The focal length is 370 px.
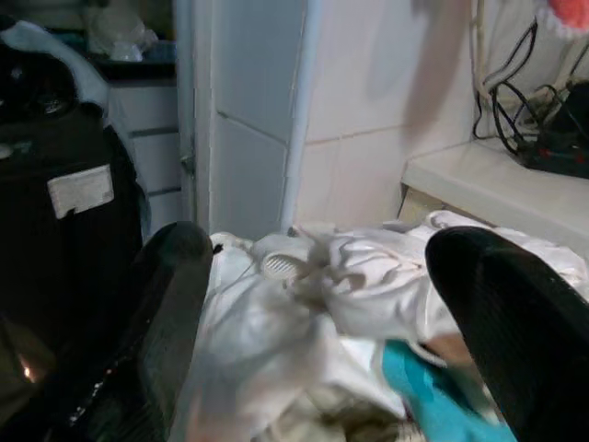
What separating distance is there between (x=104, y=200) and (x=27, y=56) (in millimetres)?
256

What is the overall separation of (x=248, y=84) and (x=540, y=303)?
14.09 inches

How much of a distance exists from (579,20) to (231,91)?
308mm

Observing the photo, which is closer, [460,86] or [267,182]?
[267,182]

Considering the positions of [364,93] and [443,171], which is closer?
[364,93]

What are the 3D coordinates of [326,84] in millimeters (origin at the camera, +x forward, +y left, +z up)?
(347, -34, 124)

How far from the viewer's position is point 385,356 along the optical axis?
8.18 inches

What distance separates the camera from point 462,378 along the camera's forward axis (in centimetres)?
18.5

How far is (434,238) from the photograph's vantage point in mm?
100

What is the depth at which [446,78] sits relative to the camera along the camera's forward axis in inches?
19.26

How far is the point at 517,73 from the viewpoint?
0.58 metres

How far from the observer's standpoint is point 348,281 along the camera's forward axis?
21.5 centimetres

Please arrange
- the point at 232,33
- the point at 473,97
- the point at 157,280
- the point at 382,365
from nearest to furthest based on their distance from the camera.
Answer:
the point at 157,280 → the point at 382,365 → the point at 232,33 → the point at 473,97

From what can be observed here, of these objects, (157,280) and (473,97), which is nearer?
(157,280)

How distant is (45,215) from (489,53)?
0.61 meters

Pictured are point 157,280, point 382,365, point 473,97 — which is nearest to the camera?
point 157,280

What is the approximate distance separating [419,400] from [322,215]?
0.26 metres

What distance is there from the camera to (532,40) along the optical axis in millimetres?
560

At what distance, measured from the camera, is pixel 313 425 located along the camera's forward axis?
221mm

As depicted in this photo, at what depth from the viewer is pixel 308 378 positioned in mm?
208

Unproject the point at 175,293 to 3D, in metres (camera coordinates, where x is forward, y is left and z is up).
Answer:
(0.072, 0.022, -0.015)

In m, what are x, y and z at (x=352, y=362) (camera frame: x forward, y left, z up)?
(0.209, -0.035, -0.082)

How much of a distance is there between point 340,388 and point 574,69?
2.650ft
